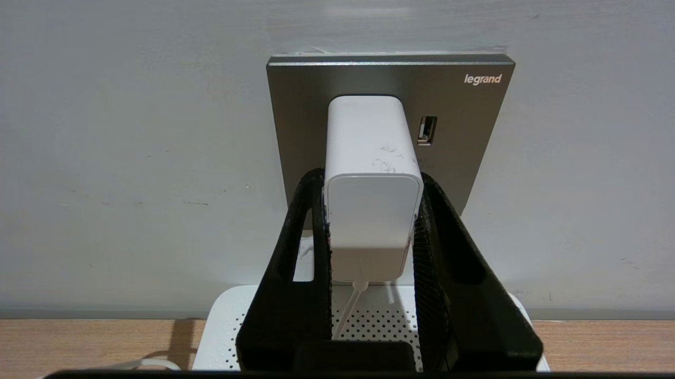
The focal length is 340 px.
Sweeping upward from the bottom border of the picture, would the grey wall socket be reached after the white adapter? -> yes
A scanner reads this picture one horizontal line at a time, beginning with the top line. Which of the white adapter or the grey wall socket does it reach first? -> the grey wall socket
